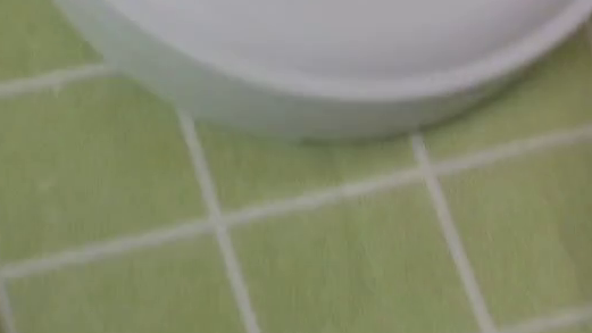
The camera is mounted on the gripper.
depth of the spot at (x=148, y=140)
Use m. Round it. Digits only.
0.22
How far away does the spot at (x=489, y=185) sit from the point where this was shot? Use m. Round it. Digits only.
0.23
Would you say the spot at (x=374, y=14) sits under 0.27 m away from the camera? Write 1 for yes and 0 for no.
1
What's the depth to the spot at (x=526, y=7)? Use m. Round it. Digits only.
0.21
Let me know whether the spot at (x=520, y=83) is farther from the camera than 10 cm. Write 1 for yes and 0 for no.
1
